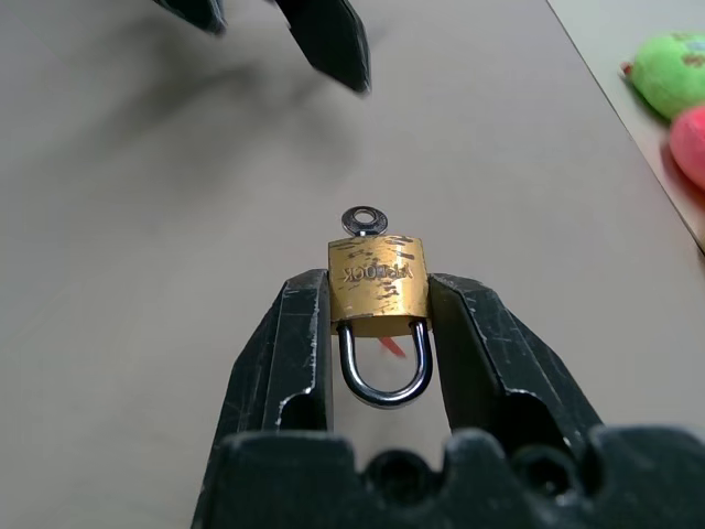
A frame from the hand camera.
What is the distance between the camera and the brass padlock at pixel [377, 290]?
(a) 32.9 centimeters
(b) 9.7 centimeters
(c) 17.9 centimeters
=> (b)
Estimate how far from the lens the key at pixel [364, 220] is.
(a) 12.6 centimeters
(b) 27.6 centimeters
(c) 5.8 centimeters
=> (a)
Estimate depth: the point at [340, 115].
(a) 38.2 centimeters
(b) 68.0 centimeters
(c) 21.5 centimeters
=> (c)
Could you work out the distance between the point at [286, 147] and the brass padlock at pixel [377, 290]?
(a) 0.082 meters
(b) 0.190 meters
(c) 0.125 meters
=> (c)
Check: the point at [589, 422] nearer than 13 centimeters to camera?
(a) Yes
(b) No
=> (a)
